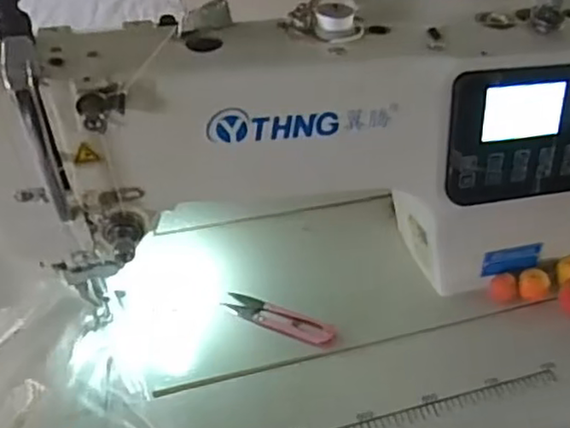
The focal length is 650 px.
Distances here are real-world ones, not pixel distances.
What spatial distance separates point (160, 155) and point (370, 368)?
220 mm

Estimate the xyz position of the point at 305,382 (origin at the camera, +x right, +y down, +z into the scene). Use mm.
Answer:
(17, 126, 488)

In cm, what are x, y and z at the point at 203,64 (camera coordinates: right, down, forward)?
(-4.7, -9.0, 41.3)

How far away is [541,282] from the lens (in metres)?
0.527

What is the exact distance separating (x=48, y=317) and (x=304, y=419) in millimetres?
213

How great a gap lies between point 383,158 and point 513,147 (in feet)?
0.312

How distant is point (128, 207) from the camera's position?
44.9 cm

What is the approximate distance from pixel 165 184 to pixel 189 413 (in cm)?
16.6

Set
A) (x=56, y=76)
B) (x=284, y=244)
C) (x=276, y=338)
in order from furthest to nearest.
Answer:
(x=284, y=244) > (x=276, y=338) > (x=56, y=76)

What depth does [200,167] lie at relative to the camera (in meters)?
0.439

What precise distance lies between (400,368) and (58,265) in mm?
255

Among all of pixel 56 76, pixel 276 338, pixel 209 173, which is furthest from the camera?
pixel 276 338

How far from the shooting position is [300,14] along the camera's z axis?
1.429 feet

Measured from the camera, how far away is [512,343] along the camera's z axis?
51.9cm

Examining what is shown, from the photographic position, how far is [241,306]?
21.79 inches

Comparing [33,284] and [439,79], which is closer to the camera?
[439,79]

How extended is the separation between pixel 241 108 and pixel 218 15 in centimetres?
7.2

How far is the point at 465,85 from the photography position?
16.58 inches

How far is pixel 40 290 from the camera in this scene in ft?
1.769

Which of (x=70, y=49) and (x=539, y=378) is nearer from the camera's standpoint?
(x=70, y=49)

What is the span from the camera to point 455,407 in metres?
0.464

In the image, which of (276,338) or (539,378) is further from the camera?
(276,338)

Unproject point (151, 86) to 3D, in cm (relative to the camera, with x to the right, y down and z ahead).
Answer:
(-7.5, -7.3, 40.2)
